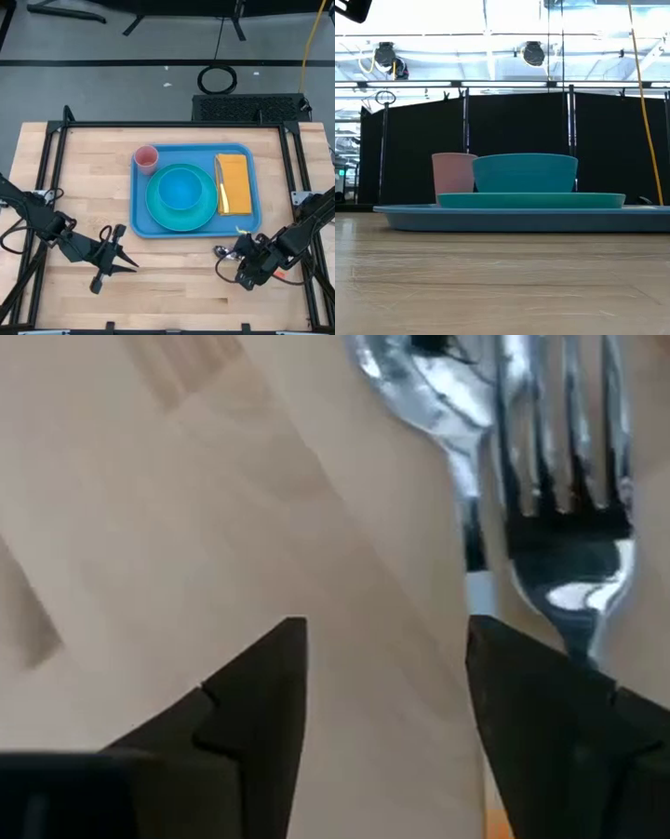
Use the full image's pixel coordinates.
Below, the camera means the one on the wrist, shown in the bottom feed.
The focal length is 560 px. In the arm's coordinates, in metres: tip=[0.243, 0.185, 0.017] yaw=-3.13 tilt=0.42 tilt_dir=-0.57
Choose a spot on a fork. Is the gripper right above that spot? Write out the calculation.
Fork: pixel (569, 545)
Spot straight below the gripper: (406, 614)
Gap right in the image ~ 0.033 m
Gap up in the image ~ 0.018 m
Image right, in the arm's axes = (cos(yaw), sin(yaw)) = (cos(-3.13), sin(-3.13)) = (-1.000, -0.012)
Image up, in the arm's axes = (-sin(yaw), cos(yaw)) = (0.012, -1.000)
Move = gap right * image right + gap up * image up = 0.033 * (-1.000, -0.012) + 0.018 * (0.012, -1.000) = (-0.033, -0.018) m
New position = tip + move = (0.243, 0.185) + (-0.033, -0.018) = (0.210, 0.167) m
Length of the move = sqrt((-0.033)**2 + (-0.018)**2) = 0.038 m
Lined up (within 0.02 m)? 0.038 >= 0.02, so no
